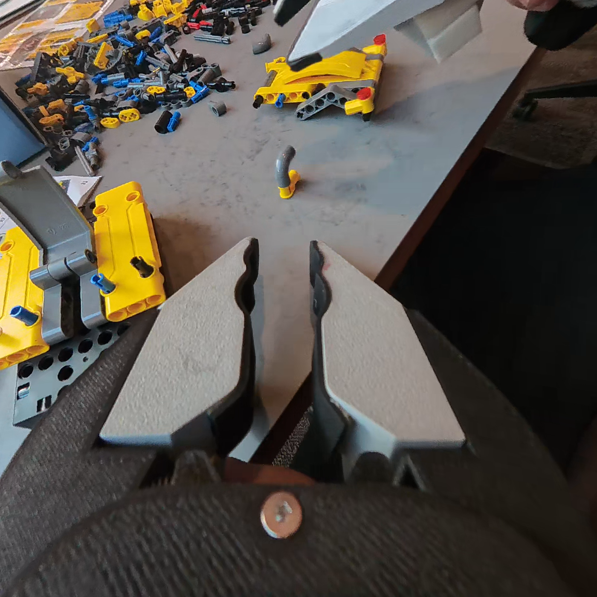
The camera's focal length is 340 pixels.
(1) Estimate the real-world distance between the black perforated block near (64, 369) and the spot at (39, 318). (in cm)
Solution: roughly 2.3cm
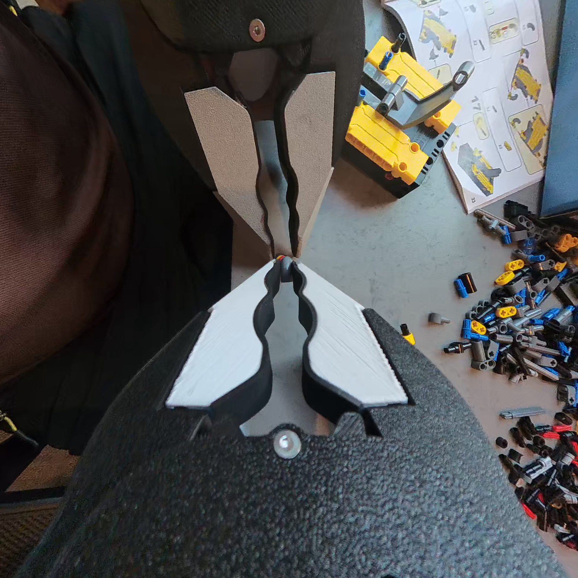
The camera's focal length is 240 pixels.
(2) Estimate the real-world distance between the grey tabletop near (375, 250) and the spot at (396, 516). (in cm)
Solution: roughly 17.4cm
